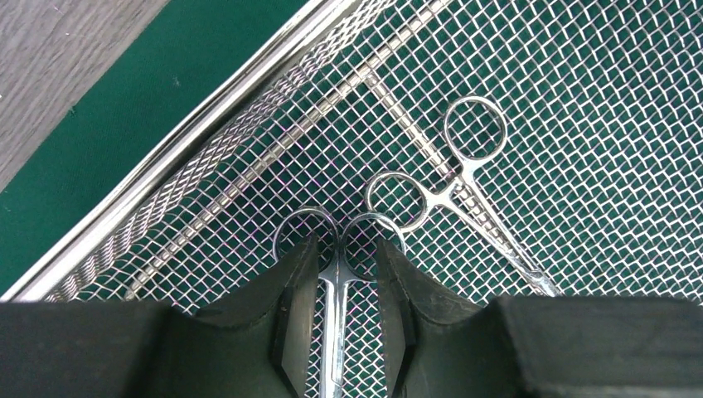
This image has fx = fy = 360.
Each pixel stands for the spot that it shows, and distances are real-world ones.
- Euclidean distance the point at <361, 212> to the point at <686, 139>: 14.7 centimeters
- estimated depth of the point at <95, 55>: 13.3 centimeters
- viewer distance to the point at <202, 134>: 8.0 centimeters
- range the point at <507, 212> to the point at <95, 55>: 17.9 centimeters
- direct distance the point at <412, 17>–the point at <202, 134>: 9.6 centimeters
